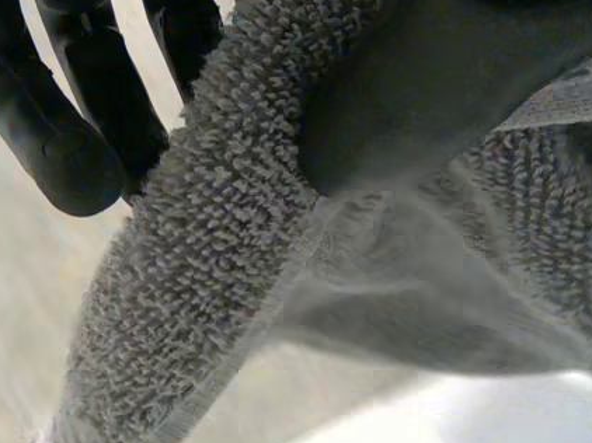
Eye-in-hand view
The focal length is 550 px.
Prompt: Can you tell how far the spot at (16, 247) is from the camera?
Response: 615 mm.

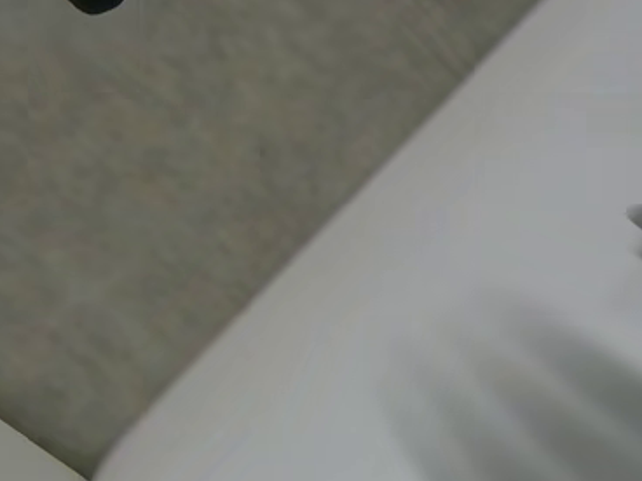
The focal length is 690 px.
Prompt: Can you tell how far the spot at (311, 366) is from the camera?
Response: 517 mm.

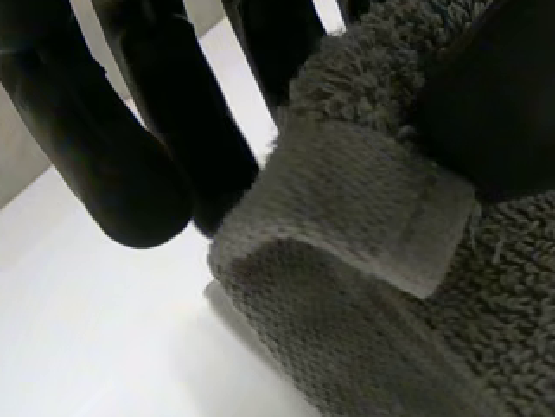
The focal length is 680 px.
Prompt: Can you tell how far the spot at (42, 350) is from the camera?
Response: 422 mm.

